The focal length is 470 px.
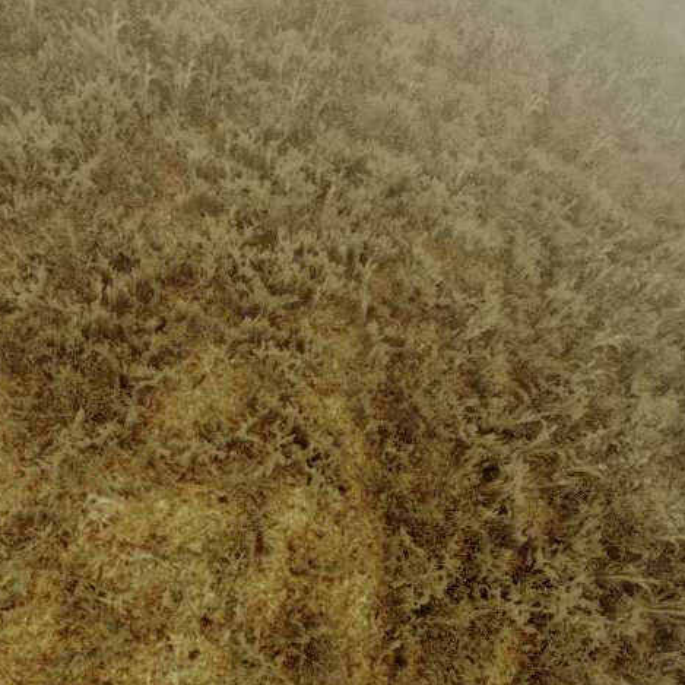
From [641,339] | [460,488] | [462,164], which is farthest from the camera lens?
[462,164]

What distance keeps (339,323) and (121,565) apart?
276cm

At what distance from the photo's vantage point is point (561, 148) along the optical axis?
23.9 feet

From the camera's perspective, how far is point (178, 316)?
398cm

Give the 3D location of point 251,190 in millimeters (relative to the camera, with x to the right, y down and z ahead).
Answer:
(-823, -1364, 4334)

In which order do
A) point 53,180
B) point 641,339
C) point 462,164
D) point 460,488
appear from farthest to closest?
point 462,164 → point 641,339 → point 53,180 → point 460,488

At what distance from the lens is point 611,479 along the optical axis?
166 inches

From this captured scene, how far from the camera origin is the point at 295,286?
14.6 ft

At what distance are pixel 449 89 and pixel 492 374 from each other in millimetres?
4442

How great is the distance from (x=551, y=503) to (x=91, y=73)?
605 centimetres

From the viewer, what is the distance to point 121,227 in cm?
403

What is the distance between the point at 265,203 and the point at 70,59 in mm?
2273

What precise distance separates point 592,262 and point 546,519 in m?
2.97

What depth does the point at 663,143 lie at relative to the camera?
8399mm

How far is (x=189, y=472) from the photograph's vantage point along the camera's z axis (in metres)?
3.52

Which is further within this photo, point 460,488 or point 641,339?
point 641,339

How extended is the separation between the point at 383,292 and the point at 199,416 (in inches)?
92.9

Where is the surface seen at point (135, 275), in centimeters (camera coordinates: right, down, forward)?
(-165, -53, 376)

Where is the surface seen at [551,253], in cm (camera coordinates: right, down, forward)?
(274, -115, 624)

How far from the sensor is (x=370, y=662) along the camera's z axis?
332 centimetres

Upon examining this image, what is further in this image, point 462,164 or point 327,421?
point 462,164

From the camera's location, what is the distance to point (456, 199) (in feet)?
19.0

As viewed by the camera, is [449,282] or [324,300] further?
[449,282]
